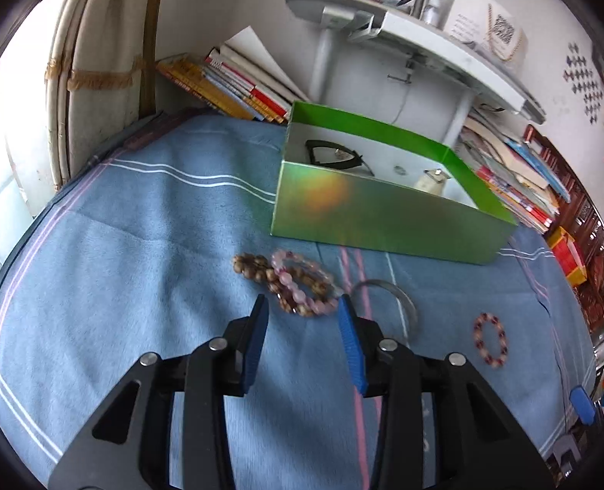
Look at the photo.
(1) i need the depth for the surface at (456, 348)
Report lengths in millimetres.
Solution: 157 mm
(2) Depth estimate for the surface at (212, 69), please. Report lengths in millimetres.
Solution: 303 mm
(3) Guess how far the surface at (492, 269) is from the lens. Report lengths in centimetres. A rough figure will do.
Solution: 24 cm
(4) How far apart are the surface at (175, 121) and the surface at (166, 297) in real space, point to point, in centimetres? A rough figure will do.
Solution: 36 cm
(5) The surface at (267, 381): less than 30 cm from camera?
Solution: Yes
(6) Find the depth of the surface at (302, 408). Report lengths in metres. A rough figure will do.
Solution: 0.12 m
